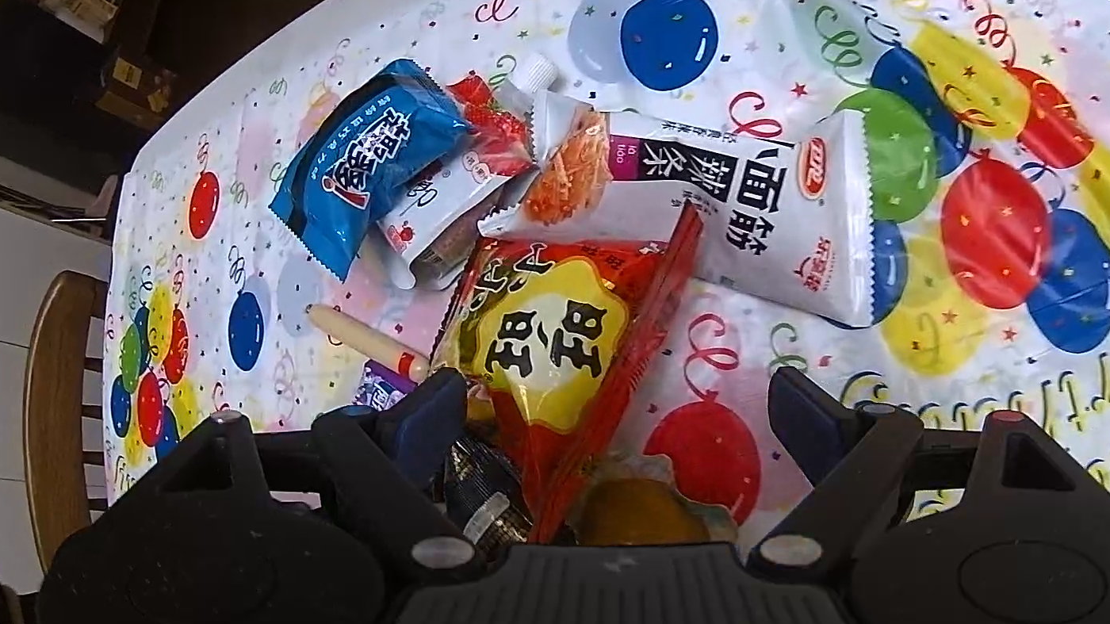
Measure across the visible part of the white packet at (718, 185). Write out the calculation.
True span: about 11.8 cm
Edge pixels: (534, 140), (870, 223)
Span in the image = sqrt((870 - 534)^2 + (223 - 140)^2) = 346 px
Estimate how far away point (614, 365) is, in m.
0.163
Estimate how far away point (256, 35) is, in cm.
159.6
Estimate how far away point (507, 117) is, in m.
0.243
